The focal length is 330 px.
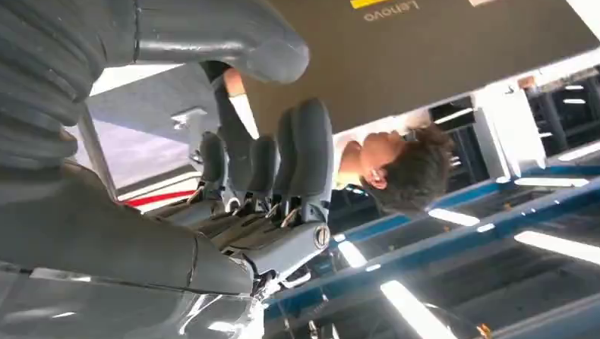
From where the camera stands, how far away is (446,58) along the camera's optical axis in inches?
13.18

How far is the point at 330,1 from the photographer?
370 millimetres

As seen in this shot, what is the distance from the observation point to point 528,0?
1.149 ft

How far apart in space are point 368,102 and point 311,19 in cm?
12.1

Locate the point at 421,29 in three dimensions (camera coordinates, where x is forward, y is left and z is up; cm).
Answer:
(34.9, -13.1, 15.1)

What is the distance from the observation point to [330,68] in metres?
0.34

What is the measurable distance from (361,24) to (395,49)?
0.158ft

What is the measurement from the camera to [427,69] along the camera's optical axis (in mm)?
333

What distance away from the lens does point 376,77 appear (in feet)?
1.10

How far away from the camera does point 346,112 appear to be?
32.3cm

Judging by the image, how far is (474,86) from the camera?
32.3 cm

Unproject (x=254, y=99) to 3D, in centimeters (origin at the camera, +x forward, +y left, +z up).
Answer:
(33.5, 4.6, 7.1)

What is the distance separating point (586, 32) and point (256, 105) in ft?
1.14

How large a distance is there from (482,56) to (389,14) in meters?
0.11

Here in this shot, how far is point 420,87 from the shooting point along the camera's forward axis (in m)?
0.33

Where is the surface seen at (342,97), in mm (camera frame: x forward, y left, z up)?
(329, -43, 73)

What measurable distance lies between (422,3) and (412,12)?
0.058ft
